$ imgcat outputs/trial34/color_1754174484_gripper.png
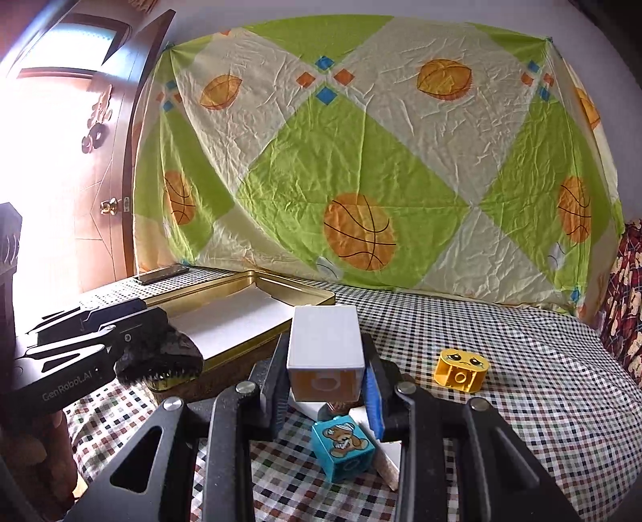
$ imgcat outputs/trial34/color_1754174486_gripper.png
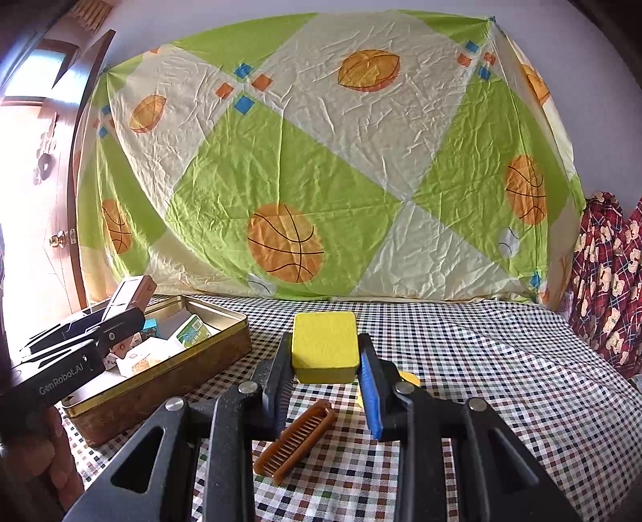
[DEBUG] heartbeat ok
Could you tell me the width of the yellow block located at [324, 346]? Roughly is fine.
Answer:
3 cm
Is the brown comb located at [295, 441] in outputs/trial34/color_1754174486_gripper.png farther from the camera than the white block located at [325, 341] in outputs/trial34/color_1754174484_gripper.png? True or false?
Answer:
true
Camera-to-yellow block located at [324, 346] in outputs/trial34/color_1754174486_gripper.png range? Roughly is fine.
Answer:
10 cm
